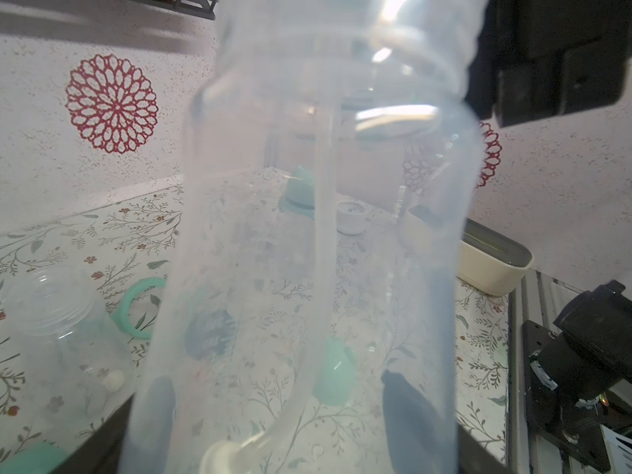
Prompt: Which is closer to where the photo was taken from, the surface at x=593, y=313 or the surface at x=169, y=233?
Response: the surface at x=593, y=313

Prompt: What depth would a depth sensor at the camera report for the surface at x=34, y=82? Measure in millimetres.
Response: That's 370 mm.

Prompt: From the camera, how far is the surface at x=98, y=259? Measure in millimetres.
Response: Around 384 mm.

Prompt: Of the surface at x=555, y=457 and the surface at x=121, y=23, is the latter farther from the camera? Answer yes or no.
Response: yes

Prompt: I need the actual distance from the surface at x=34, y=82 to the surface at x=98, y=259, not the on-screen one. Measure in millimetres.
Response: Somewhere around 286 mm.

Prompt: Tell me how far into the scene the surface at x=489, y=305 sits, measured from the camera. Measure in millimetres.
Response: Somewhere near 506 mm.

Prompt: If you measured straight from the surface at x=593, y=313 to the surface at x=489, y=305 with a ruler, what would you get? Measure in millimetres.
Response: Somewhere around 155 mm.

